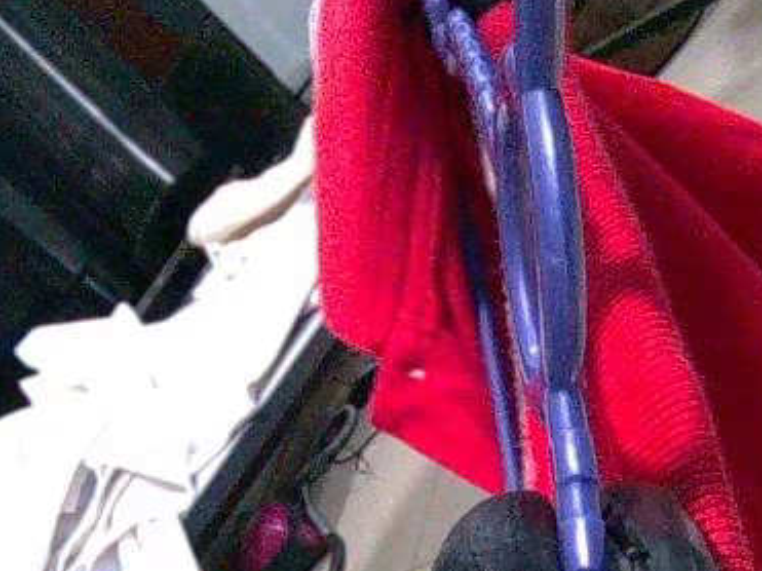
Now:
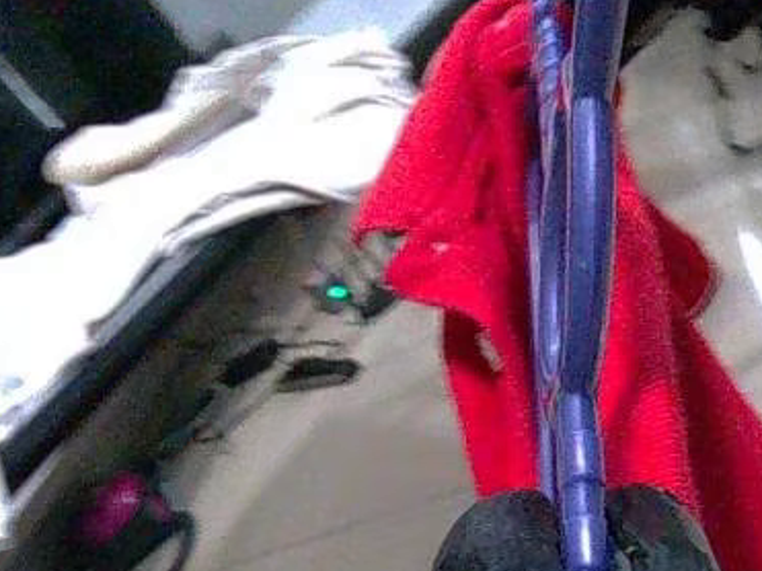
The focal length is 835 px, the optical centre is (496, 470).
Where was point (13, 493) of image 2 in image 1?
[201, 558]
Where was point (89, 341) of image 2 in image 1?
[254, 404]
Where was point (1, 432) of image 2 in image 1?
[185, 500]
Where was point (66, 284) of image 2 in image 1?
[224, 346]
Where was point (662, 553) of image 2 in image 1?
on the gripper
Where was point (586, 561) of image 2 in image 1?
on the gripper
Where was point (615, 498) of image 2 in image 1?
on the gripper
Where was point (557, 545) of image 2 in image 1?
on the gripper
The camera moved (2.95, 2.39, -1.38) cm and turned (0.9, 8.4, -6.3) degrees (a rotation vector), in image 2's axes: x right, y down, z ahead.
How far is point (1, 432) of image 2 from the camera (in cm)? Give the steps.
Match in image 1: (185, 500)
Lens distortion: small
Without the rotation = (185, 500) rotated by (-0.9, -8.4, 6.3) degrees = (34, 472)
Parallax in y = 472 - 432 = 40 px
Pixels from centre = 472 - 470 = 2 px
Depth = (focal length * move down - pixels from centre * move ahead) / parallax = (835 * 2.39 - 2 * (-1.38)) / 40 = (1995.65 - (-2.76)) / 40 = 1998.41 / 40 = 50.0 cm
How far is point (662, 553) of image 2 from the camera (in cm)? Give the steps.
Match in image 1: it moves with the camera, so can't triangulate
Estimated depth ~ 7.4 cm
